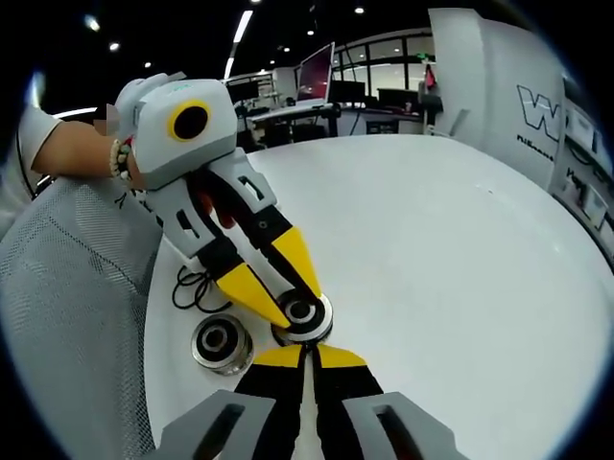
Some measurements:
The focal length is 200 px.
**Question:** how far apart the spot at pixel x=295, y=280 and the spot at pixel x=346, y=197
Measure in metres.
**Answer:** 0.180 metres

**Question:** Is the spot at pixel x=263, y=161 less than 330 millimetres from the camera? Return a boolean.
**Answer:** false

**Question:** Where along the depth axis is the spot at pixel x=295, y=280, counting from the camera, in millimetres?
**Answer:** 132 millimetres

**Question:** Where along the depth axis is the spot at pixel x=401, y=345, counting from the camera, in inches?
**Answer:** 4.6 inches

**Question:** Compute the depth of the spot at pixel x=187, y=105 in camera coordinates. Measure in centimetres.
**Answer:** 7.8 centimetres

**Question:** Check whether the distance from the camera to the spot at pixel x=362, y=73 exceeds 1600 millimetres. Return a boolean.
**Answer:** true

